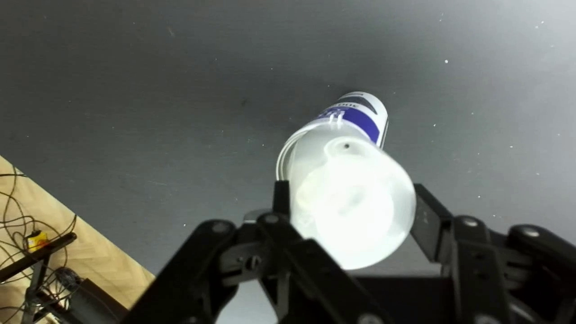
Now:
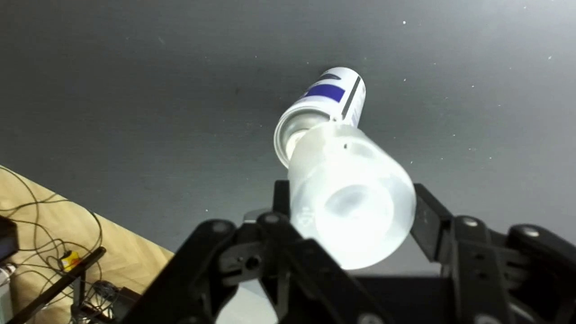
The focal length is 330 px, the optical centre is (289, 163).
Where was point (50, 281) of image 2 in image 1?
[11, 259]
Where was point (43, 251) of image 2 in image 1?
[11, 225]
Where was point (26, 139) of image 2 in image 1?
[3, 110]
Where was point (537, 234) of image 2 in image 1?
on the gripper
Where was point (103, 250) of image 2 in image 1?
[74, 236]
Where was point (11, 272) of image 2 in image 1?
out of view
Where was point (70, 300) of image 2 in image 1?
[28, 282]
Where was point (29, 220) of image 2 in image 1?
[4, 191]
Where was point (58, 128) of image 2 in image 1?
[40, 105]
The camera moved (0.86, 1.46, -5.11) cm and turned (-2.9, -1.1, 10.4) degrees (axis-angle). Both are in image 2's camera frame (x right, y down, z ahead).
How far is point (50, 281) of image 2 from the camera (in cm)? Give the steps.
In image 1: (11, 259)
Lens distortion: small
With the camera's turn undone = (11, 259) rotated by (2.9, 1.1, -10.4) degrees = (46, 286)
Parallax in y = 286 − 281 = 5 px, too small to triangulate
Depth ≈ 234.8 cm
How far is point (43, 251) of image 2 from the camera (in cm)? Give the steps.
In image 1: (11, 225)
Lens distortion: small
With the camera's turn undone = (11, 225) rotated by (2.9, 1.1, -10.4) degrees = (39, 254)
Parallax in x = 39 − 43 = -4 px, too small to triangulate
Depth ≈ 221.2 cm
